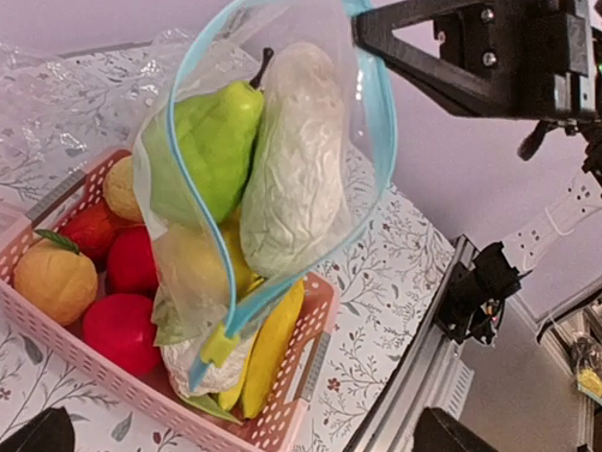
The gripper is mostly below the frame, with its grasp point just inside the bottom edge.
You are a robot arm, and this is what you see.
Q: The pink basket at (268, 437): lateral and vertical shift needed to align the TCP?
A: 2.2 centimeters right / 21.5 centimeters down.
Q: The green fruit at (215, 125): lateral and vertical shift needed to align the TCP?
A: 1.3 centimeters left / 5.0 centimeters up.
Q: The bag at (260, 180): lateral and vertical shift needed to align the TCP?
A: 0.8 centimeters right / 2.2 centimeters up.
Q: How far is it, along the gripper's heading, from the fingertips to the bag at (260, 180)?
A: About 12.9 centimeters.
Q: Project the fingertip-to-pink basket at (268, 437) vector onto the approach axis: how long is it?
A: About 15.2 centimeters.
